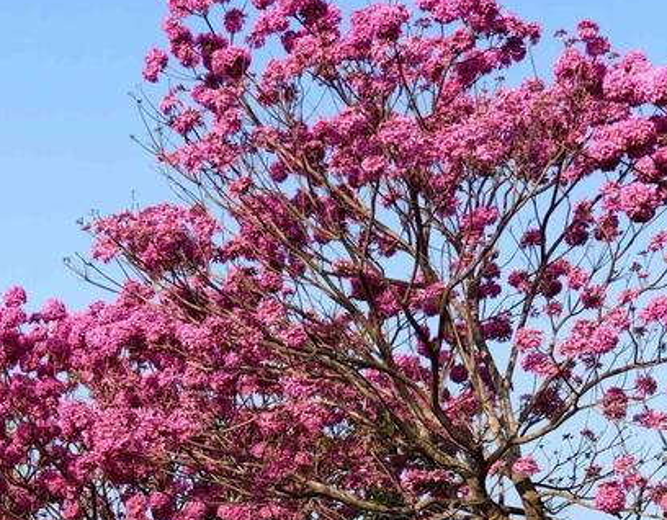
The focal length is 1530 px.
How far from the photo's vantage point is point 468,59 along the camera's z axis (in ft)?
47.1

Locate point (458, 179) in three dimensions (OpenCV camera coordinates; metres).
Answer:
(1.06, -0.69, 13.02)

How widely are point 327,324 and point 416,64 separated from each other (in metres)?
2.52

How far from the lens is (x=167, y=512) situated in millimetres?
16709

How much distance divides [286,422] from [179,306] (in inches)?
61.9

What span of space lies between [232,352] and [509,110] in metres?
3.57

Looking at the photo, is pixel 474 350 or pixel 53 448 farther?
pixel 53 448

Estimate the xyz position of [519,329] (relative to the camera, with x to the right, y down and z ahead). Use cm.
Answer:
(168, 63, 1386)

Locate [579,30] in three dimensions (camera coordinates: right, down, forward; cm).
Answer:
(217, -202, 1356)

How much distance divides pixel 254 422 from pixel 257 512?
945 mm

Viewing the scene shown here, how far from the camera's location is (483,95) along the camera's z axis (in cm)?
1404

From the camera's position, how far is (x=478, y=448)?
42.5 ft

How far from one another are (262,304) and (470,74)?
299 cm

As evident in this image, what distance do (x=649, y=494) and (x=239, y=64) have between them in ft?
17.6

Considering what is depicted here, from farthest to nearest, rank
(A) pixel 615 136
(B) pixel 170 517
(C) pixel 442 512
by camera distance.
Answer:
(B) pixel 170 517 → (C) pixel 442 512 → (A) pixel 615 136

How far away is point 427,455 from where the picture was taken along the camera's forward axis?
13.4 m

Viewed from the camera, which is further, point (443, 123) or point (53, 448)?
point (53, 448)

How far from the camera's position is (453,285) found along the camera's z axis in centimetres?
1227

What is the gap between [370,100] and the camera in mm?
13587

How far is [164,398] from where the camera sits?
15892 millimetres

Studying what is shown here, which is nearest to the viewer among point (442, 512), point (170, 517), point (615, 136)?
point (615, 136)

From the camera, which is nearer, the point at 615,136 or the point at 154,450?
the point at 615,136

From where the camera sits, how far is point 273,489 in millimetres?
14561
